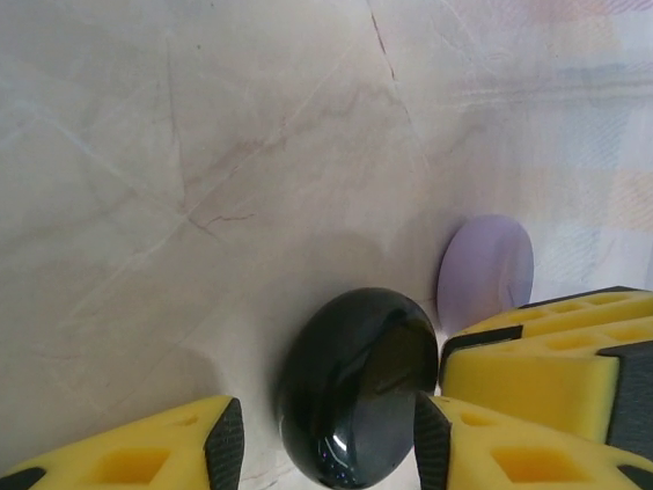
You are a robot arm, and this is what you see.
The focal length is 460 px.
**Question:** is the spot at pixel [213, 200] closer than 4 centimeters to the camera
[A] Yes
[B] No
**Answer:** [B] No

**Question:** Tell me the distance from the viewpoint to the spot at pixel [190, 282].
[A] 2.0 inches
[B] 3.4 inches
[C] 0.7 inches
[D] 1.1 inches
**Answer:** [B] 3.4 inches

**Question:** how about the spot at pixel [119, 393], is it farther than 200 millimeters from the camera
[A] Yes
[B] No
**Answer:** [B] No

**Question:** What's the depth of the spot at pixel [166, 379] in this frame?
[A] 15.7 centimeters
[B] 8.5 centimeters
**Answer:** [B] 8.5 centimeters

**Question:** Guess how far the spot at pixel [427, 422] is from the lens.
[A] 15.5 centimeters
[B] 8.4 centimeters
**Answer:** [B] 8.4 centimeters

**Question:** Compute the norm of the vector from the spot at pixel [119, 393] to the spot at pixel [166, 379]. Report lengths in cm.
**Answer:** 0.9 centimeters.

